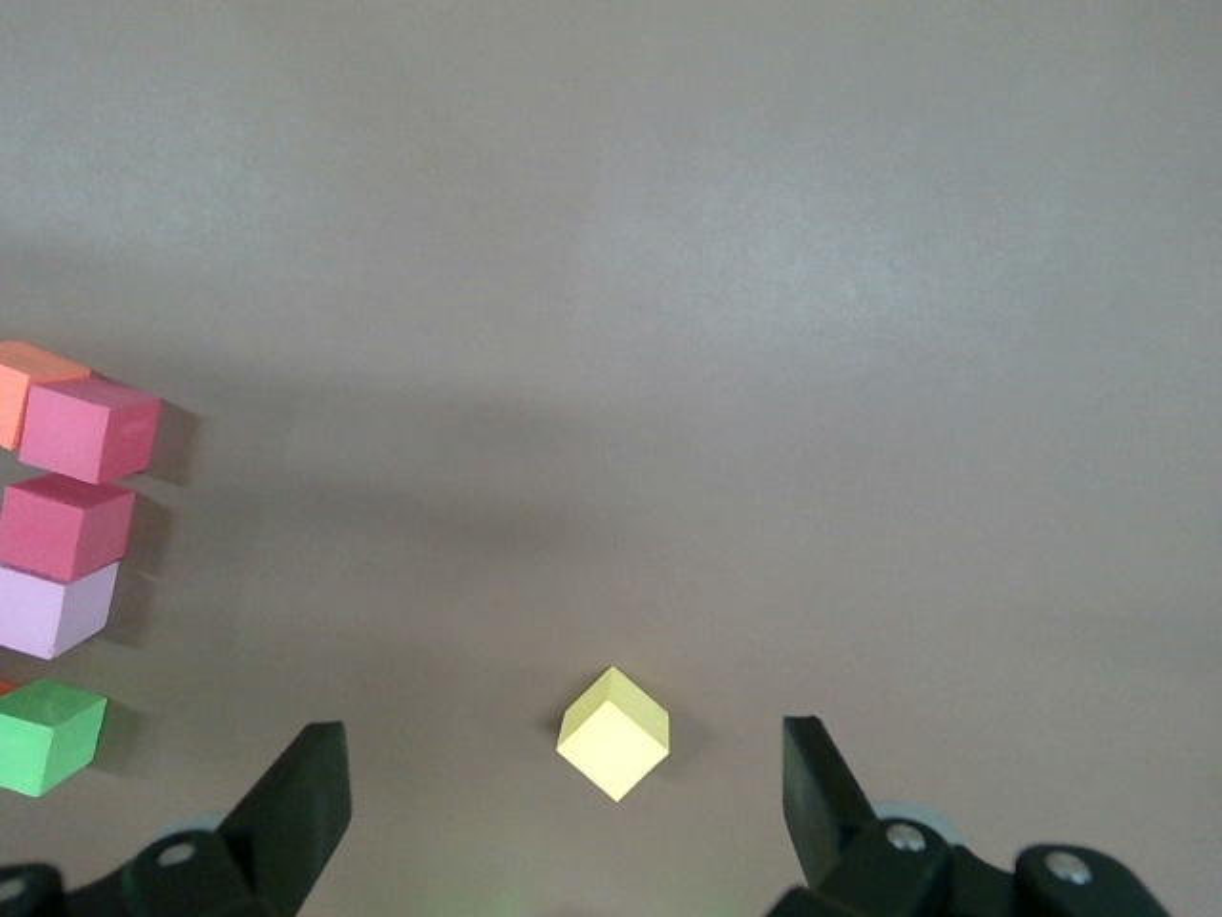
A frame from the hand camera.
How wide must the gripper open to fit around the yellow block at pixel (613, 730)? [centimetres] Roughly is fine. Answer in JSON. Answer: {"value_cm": 8}
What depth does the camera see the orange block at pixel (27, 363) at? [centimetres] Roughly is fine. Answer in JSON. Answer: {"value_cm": 54}
